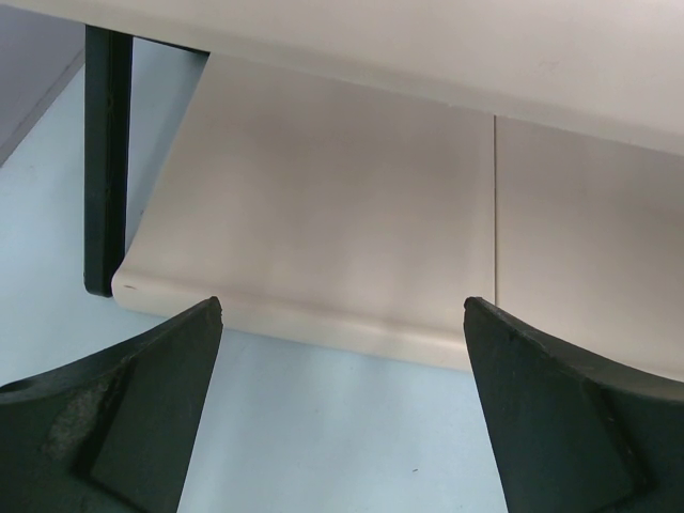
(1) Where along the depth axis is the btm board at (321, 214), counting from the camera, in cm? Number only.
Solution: 27.1
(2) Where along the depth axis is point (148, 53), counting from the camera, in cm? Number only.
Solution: 34.7
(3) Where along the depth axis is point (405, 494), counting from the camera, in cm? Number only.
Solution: 23.0
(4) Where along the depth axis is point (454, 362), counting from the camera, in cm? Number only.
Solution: 25.2
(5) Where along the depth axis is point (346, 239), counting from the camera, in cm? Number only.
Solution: 26.5
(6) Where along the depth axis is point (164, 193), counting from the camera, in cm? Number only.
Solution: 26.4
